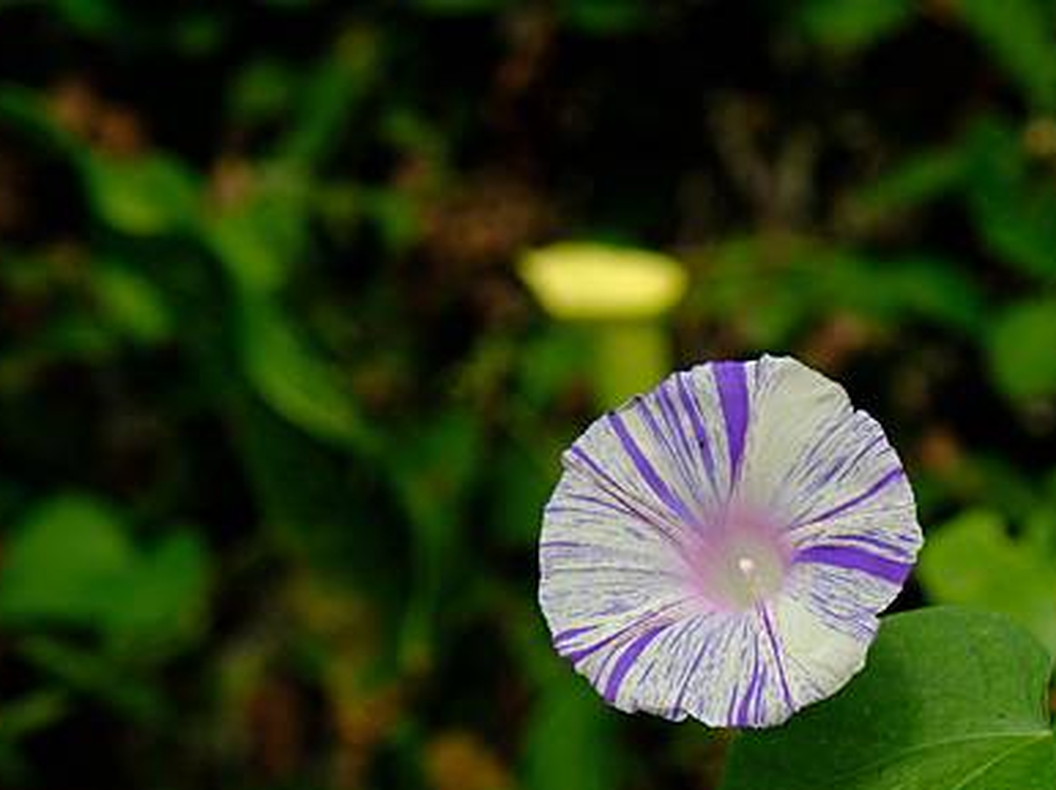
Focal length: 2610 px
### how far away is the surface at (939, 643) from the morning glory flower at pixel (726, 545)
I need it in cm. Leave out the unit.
3.4

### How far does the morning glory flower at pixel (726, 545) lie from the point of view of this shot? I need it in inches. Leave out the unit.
14.7

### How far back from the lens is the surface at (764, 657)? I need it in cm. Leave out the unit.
35.1

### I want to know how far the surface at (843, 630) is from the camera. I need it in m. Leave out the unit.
0.350

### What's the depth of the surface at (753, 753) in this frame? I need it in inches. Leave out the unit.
14.2

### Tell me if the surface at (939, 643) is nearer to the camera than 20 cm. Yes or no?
No.

